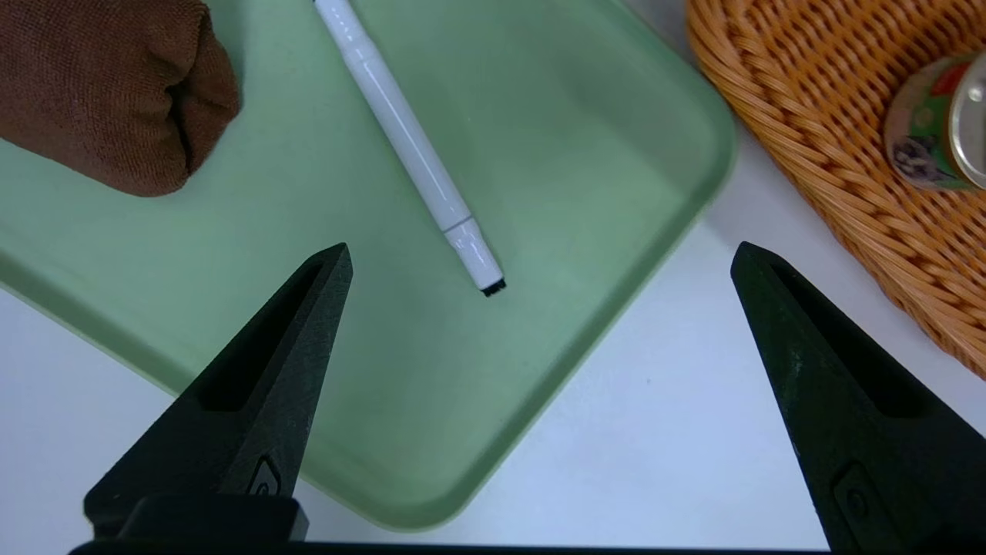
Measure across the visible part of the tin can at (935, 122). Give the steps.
Actual span ≈ 5.7 cm
Edges: (935, 62), (935, 190)
Span in the image = 190 − 62 = 128 px
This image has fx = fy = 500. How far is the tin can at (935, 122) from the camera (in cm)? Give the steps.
Distance = focal length × actual span / span in the image = 500 × 5.7 / 128 = 22.3 cm
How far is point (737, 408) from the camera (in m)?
0.27
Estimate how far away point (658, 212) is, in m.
0.25
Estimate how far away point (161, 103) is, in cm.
18.3
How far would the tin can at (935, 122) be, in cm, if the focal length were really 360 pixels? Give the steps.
Distance = focal length × actual span / span in the image = 360 × 5.7 / 128 = 16.0 cm
